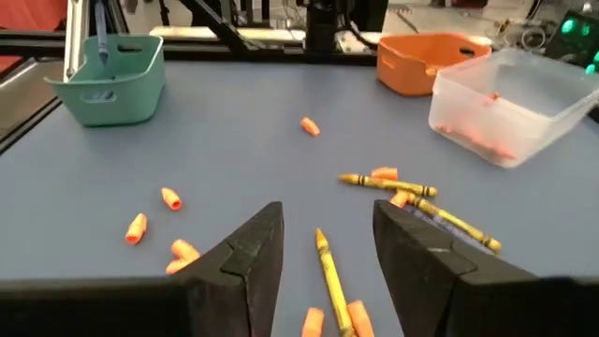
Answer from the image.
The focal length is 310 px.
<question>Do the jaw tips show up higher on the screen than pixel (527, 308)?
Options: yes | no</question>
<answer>yes</answer>
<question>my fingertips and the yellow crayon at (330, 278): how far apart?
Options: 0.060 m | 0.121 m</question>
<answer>0.121 m</answer>
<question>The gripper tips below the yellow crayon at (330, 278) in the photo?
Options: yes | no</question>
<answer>no</answer>
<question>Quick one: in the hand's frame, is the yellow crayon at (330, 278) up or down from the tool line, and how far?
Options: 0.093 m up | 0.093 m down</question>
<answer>0.093 m down</answer>
